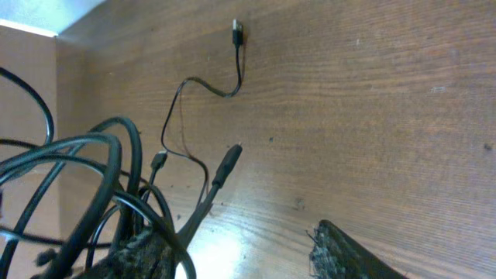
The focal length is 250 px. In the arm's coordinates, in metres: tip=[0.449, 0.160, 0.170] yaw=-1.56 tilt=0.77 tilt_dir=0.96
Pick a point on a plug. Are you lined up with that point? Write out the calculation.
Plug: pixel (236, 25)
Spot straight below the gripper: (362, 175)
Offset right in the picture ≈ -0.145 m
Offset up in the picture ≈ 0.174 m
Picture right, in the arm's axes = (cos(yaw), sin(yaw)) = (cos(-1.56), sin(-1.56)) = (0.011, -1.000)
Picture up, in the arm's axes = (-sin(yaw), cos(yaw)) = (1.000, 0.011)
Move = offset right × picture right + offset up × picture up = -0.145 × (0.011, -1.000) + 0.174 × (1.000, 0.011) = (0.172, 0.147) m
Target = tip + move = (0.449, 0.160) + (0.172, 0.147) = (0.621, 0.307) m
Distance to move = √(0.172² + 0.147²) = 0.226 m
Lined up (within 0.02 m)? 0.226 ≥ 0.02, so no
